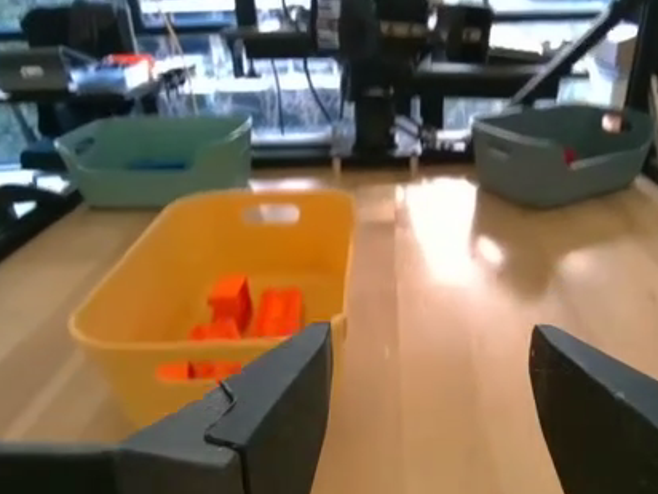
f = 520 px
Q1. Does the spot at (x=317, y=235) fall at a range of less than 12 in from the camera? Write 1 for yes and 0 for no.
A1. 0

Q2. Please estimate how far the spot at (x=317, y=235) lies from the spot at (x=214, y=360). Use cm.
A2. It comes to 20.0 cm.

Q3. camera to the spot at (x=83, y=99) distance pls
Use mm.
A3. Roughly 1837 mm from the viewpoint.

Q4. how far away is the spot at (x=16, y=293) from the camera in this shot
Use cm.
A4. Somewhere near 48.2 cm.

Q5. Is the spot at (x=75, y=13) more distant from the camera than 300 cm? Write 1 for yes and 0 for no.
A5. 0

